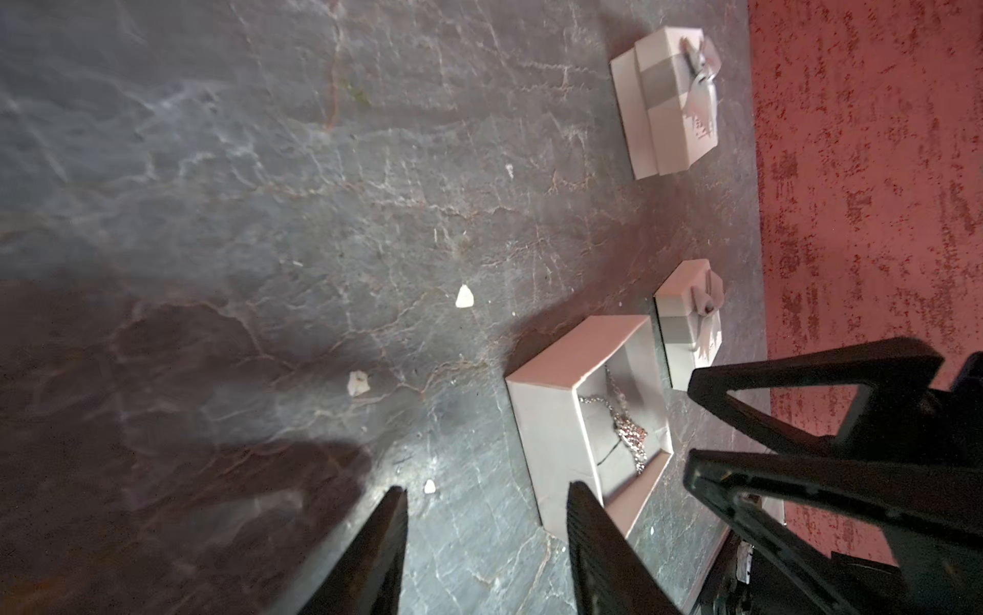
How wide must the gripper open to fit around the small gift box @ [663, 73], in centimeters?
6cm.

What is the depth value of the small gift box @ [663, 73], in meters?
0.20m.

